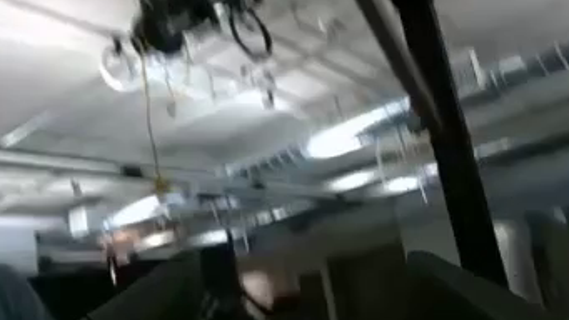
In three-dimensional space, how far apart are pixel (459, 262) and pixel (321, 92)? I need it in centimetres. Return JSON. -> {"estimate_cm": 362.4}
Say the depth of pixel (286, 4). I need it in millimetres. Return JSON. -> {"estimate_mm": 3096}
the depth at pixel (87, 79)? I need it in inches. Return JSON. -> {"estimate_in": 132.0}
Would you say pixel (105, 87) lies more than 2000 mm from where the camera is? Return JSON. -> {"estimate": true}
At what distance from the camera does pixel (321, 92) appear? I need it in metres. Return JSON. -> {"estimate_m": 4.190}
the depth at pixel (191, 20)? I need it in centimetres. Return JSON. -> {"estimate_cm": 272.5}
